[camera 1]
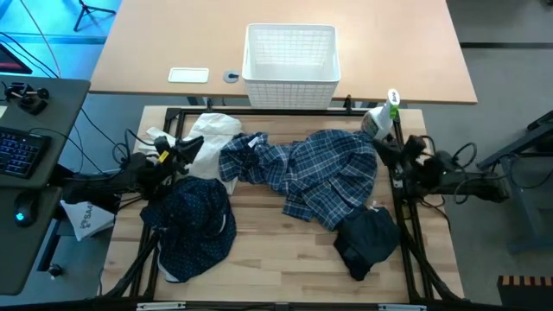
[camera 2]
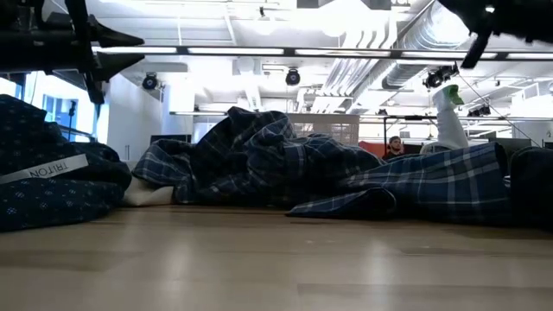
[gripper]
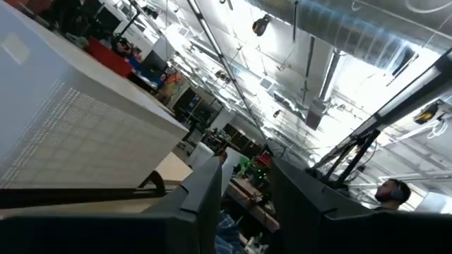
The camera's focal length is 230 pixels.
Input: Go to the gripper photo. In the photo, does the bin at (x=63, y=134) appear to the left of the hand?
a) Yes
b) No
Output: a
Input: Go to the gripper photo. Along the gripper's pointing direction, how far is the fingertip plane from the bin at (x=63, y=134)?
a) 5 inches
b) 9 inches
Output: b
